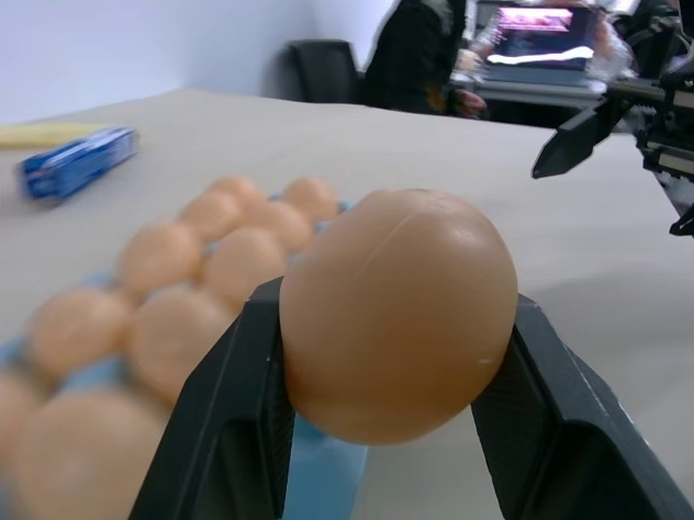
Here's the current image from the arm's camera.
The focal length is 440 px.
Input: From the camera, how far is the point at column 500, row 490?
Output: 72 mm
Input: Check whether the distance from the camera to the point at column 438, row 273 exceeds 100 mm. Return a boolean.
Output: False
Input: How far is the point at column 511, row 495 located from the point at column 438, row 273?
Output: 38 mm
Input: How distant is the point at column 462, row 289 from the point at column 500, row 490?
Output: 36 mm
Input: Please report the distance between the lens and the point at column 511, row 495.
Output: 68 mm
